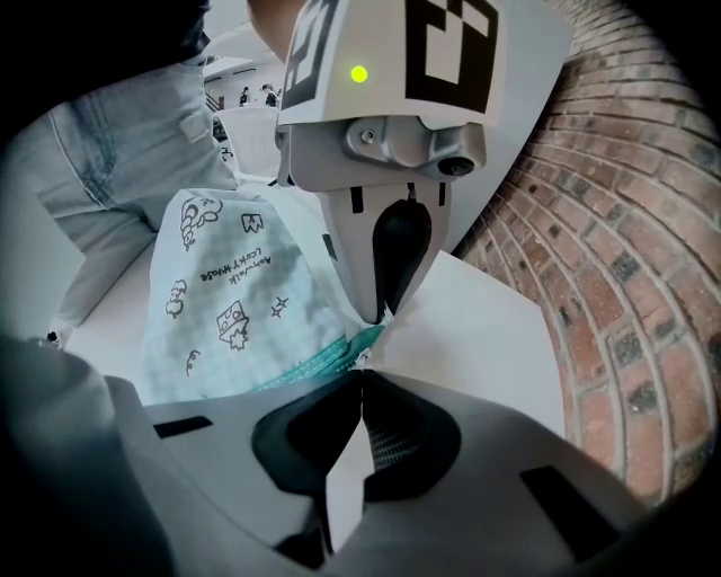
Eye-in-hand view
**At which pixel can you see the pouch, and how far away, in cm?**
(224, 294), 9.6 centimetres

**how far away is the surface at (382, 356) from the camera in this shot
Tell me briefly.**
I'd say 13.0 centimetres.

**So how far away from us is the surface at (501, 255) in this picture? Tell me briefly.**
About 41.8 centimetres from the camera.

